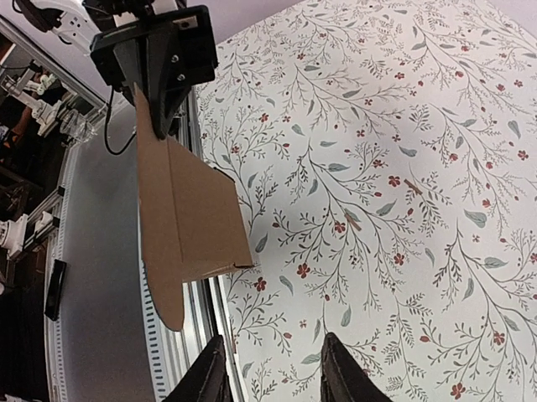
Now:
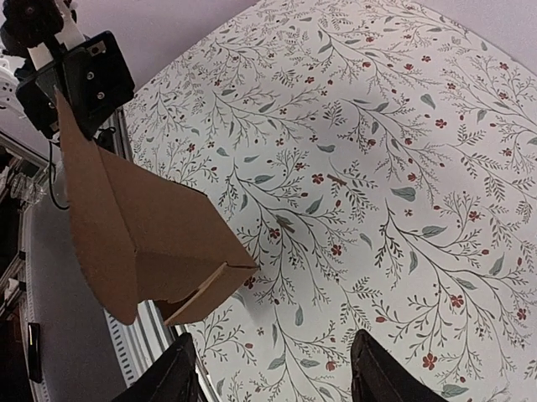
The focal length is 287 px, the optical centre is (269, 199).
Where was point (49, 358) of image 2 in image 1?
[69, 299]
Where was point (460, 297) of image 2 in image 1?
[502, 335]
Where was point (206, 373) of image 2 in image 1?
[234, 352]
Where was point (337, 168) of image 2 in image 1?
[415, 175]
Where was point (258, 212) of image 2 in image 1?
[327, 201]
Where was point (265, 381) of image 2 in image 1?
[295, 374]
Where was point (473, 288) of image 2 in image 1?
[516, 329]
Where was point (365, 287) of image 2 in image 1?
[418, 303]
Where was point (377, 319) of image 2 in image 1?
[421, 338]
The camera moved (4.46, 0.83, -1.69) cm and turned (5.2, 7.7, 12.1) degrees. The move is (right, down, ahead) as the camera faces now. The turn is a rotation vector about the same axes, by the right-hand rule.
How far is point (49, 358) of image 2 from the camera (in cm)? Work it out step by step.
Same point in image 1: (69, 299)
Lens distortion: too large to triangulate
Depth by eye: about 47.2 cm
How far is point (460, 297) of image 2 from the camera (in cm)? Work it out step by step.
Same point in image 1: (502, 335)
Lens distortion: too large to triangulate
Depth by eye: about 26.6 cm
